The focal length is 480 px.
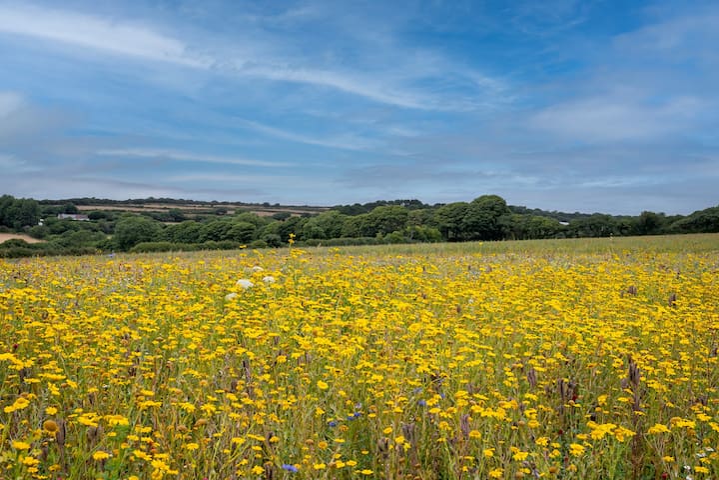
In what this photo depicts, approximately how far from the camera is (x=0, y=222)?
5266 centimetres

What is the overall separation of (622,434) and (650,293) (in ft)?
25.9

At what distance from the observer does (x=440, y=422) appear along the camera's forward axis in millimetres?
3775

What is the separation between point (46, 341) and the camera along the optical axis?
5645mm

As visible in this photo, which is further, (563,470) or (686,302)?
(686,302)

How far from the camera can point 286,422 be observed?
151 inches

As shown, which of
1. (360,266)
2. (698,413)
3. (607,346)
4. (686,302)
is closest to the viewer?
(698,413)

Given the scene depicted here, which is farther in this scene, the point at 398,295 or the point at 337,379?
the point at 398,295

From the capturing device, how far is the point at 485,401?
431 cm

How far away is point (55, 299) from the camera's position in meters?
7.75

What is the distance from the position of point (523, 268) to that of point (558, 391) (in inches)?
337

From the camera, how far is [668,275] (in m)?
11.1

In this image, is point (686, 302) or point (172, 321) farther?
point (686, 302)

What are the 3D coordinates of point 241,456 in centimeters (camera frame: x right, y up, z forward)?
(-87, -160, 354)

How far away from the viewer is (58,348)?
4586mm

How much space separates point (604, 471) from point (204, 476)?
10.7 ft

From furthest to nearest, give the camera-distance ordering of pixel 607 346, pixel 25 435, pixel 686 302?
pixel 686 302, pixel 607 346, pixel 25 435

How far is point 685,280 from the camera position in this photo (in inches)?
447

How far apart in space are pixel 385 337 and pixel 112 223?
6958cm

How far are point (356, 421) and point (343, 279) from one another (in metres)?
5.18

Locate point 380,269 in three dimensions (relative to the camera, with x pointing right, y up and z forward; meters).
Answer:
(0.49, -0.68, 11.03)

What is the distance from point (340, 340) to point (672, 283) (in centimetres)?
886

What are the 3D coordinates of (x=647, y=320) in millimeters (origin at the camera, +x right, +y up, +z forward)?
(3967, -1107, 6602)
